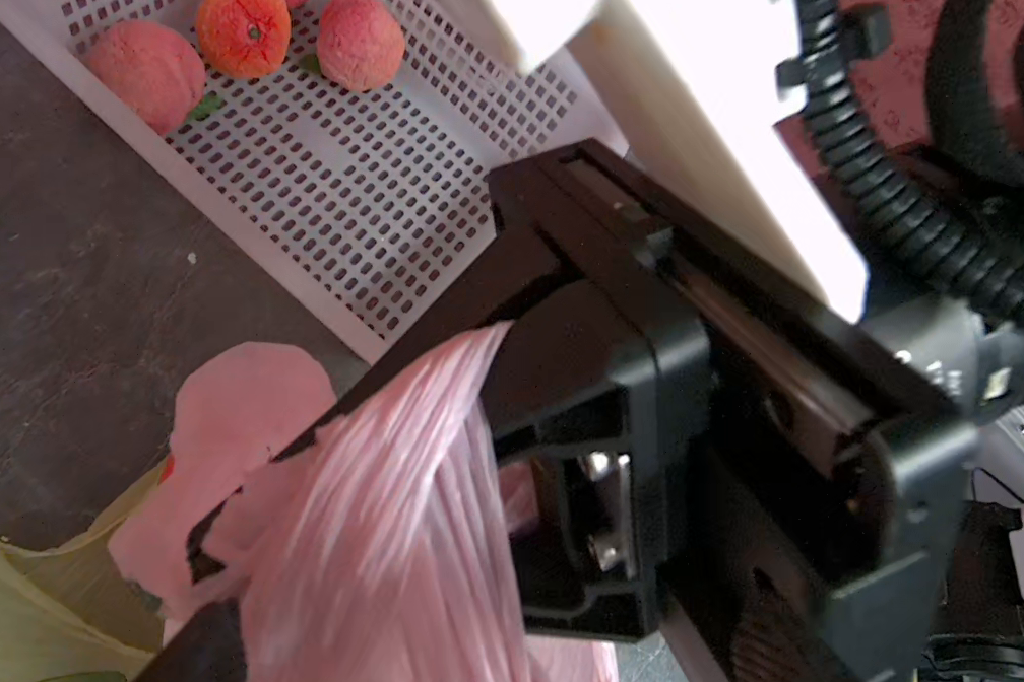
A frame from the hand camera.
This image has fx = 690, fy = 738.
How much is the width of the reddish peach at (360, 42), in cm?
6.3 centimeters
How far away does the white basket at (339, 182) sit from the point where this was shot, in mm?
499 millimeters
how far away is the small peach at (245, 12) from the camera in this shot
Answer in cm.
45.9 centimeters
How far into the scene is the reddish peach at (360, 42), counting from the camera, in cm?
49.0 centimeters
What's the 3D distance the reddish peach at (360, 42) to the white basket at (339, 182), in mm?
95 millimeters
